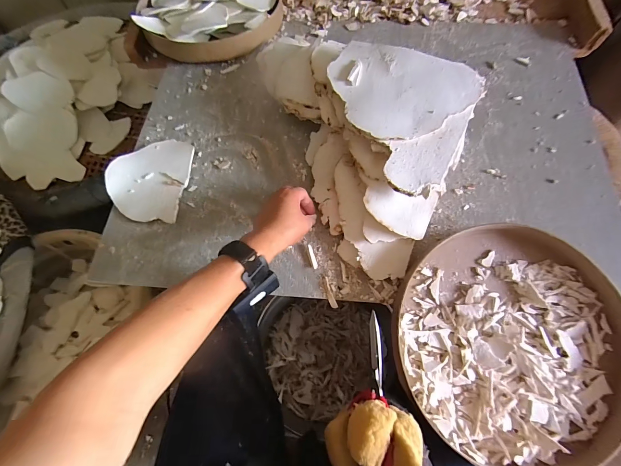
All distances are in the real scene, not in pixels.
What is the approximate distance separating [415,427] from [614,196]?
0.494 meters

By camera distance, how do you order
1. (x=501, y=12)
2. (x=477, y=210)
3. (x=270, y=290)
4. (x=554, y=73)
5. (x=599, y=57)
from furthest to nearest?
1. (x=599, y=57)
2. (x=501, y=12)
3. (x=554, y=73)
4. (x=477, y=210)
5. (x=270, y=290)

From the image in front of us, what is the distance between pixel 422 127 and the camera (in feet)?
1.400

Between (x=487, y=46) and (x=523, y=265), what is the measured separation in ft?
1.510

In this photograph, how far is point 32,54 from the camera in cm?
78.2

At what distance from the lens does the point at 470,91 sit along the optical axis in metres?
0.438

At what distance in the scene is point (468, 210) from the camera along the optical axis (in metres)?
0.482

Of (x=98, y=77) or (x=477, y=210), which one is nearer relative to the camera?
(x=477, y=210)

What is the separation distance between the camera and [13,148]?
81.4cm

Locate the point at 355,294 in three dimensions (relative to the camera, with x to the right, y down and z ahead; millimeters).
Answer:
(65, 89, 432)

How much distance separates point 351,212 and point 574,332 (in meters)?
0.338

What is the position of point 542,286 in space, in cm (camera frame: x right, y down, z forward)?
(32.7, 7.5, 42.1)

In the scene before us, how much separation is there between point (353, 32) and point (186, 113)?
38.5 cm

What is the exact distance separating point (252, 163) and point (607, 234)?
22.38 inches

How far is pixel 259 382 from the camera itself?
18.36 inches

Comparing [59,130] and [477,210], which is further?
[59,130]

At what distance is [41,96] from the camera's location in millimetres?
791

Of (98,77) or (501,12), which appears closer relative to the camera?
(501,12)

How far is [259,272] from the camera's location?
13.42 inches

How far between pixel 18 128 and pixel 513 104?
3.896 feet

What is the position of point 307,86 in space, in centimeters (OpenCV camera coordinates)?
(-0.5, -24.5, 50.0)

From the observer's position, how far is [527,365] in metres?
0.384

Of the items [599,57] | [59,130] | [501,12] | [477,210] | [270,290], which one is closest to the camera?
[270,290]
